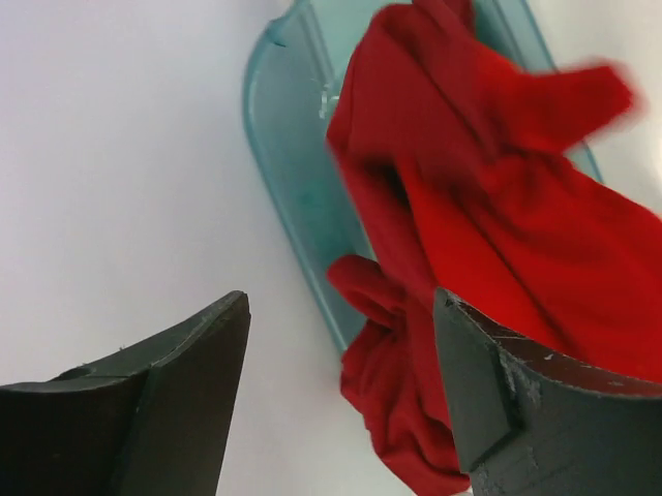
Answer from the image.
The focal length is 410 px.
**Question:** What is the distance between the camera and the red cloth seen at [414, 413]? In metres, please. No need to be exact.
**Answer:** 0.30 m

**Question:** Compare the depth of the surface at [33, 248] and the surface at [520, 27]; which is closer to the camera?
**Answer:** the surface at [33, 248]

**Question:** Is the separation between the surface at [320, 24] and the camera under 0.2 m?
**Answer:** no

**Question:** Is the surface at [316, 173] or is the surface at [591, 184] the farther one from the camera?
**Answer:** the surface at [316, 173]

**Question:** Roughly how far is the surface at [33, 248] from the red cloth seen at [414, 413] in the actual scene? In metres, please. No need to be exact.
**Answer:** 0.28 m

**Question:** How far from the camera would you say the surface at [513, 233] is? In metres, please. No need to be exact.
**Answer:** 0.22 m

